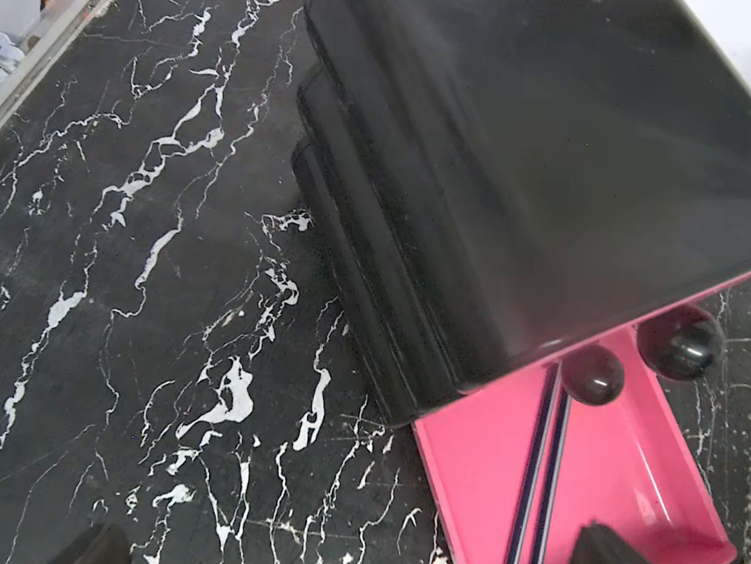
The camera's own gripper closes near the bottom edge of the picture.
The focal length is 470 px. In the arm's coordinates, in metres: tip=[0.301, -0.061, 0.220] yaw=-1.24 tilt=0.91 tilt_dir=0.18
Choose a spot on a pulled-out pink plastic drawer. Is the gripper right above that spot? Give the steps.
Pulled-out pink plastic drawer: pixel (633, 470)
Where the gripper would land: (290, 529)
Offset right in the image ≈ 0.232 m
Offset up in the image ≈ 0.032 m
Image right, in the arm's axes = (cos(yaw), sin(yaw)) = (cos(-1.24), sin(-1.24)) = (0.325, -0.946)
Image up, in the arm's axes = (-sin(yaw), cos(yaw)) = (0.946, 0.325)
Move = offset right × image right + offset up × image up = 0.232 × (0.325, -0.946) + 0.032 × (0.946, 0.325) = (0.106, -0.209) m
Goal = tip + move = (0.301, -0.061) + (0.106, -0.209) = (0.407, -0.270) m
Length of the move = √(0.106² + (-0.209)²) = 0.234 m
Lined up (within 0.02 m)? 0.234 ≥ 0.02, so no
